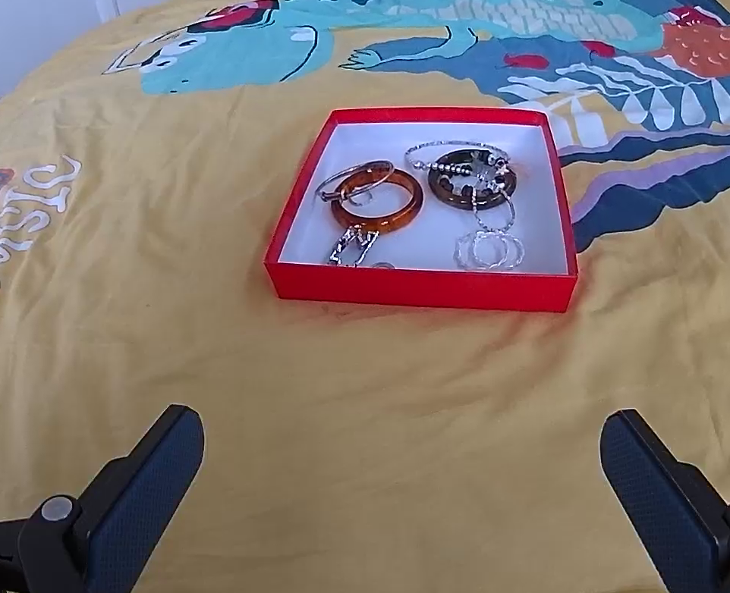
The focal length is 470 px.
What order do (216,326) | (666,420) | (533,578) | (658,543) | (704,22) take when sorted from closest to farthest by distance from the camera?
(658,543) < (533,578) < (666,420) < (216,326) < (704,22)

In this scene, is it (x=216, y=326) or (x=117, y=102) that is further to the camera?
(x=117, y=102)

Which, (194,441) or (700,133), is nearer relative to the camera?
(194,441)

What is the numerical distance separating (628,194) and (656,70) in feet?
1.082

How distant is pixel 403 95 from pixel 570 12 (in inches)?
18.84

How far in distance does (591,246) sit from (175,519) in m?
0.340

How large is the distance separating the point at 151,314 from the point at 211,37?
2.076ft

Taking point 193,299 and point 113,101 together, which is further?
point 113,101

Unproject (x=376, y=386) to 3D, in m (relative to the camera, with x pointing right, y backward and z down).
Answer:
(0.006, -0.275, 0.053)

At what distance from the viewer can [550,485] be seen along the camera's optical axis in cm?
22.3

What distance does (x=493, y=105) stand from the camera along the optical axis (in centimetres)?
45.6

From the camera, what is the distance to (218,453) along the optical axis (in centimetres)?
25.5

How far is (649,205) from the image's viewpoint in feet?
1.121

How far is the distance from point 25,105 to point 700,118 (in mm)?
1120

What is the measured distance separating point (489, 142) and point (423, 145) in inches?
2.49

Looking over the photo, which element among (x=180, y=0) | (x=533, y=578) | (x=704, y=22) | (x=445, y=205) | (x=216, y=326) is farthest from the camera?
(x=180, y=0)

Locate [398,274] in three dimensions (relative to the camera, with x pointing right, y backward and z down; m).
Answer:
(0.021, -0.290, -0.014)

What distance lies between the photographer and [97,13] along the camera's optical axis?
190.2cm

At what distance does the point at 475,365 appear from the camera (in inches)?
10.87

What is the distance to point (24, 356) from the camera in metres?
0.304

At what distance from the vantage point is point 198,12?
89.7 centimetres

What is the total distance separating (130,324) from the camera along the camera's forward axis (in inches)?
12.72

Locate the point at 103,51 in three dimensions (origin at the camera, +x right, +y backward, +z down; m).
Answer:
(-0.596, -0.819, -0.531)
